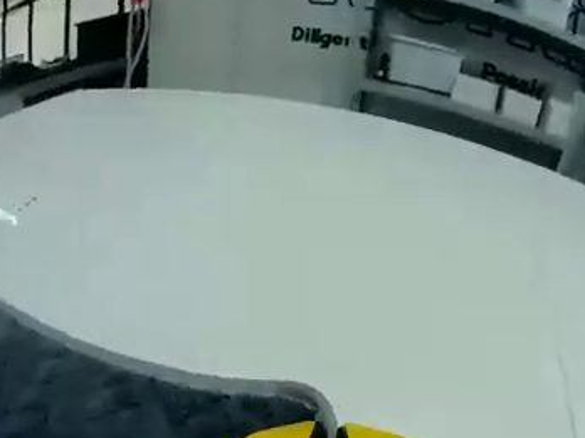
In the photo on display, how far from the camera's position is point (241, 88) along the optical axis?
255.5 centimetres

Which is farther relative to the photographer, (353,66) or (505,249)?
(353,66)

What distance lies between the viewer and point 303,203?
1.083ft

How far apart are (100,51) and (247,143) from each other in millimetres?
3805

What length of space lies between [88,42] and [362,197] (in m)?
4.180

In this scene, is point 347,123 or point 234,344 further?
point 347,123

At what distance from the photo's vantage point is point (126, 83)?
2483 millimetres

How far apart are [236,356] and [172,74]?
2847 mm

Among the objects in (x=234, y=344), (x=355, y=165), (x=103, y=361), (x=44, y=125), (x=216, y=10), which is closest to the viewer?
(x=103, y=361)

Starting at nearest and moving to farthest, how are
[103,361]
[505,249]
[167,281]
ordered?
[103,361], [167,281], [505,249]

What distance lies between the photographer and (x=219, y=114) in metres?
0.621

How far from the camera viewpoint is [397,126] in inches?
26.18

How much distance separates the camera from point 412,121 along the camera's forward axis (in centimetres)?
216.6

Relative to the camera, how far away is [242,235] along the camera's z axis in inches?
10.83

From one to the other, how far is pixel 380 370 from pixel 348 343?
0.024 metres

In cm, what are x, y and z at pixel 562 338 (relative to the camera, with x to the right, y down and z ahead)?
(19.7, 8.1, 19.4)

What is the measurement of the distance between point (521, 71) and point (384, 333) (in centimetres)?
238.0

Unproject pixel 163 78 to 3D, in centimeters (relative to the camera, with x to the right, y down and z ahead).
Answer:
(-103.7, -115.7, 258.6)

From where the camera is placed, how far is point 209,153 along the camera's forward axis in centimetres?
43.3

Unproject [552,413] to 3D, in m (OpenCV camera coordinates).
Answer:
(0.149, 0.108, 0.141)

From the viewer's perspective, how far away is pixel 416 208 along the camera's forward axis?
0.345 m

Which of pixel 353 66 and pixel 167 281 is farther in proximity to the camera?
pixel 353 66

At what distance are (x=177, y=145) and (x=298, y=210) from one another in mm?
232
